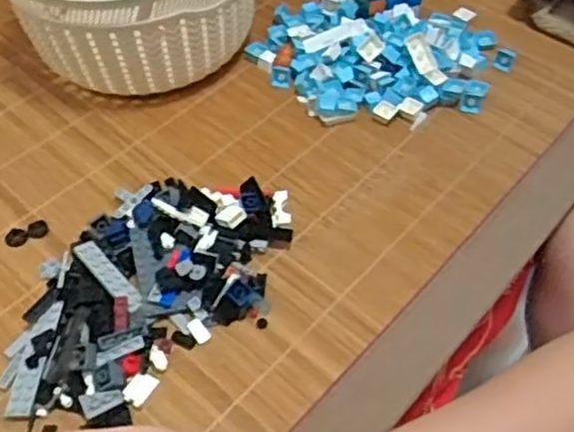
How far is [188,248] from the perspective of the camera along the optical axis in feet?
1.78

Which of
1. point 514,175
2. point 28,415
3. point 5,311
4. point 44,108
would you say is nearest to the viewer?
point 28,415

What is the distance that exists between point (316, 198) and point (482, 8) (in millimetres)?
317

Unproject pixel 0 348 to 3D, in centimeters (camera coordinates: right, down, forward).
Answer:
(-19.5, 8.9, 51.5)

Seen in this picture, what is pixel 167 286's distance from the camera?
51.4 centimetres

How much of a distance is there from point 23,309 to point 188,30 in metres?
0.25

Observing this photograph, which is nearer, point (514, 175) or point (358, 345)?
point (358, 345)

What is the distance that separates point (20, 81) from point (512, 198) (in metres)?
0.46

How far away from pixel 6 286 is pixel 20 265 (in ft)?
0.06

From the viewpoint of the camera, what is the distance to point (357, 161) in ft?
1.99

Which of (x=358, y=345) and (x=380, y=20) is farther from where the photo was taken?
(x=380, y=20)

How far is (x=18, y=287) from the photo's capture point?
1.777 feet

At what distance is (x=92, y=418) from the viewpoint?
47.1 cm

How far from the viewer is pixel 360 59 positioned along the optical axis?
25.94 inches

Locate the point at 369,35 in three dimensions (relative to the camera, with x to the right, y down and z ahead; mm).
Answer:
(79, -172, 665)

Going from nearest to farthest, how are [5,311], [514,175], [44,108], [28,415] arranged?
[28,415] < [5,311] < [514,175] < [44,108]

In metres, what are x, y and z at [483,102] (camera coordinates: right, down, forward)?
(0.181, -0.104, 0.634)

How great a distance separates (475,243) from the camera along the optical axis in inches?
21.60

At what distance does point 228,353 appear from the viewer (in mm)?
502

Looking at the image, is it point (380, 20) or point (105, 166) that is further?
point (380, 20)

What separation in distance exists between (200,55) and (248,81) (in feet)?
0.20

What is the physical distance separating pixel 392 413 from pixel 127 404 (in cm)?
17.1

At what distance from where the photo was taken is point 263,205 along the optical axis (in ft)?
1.82
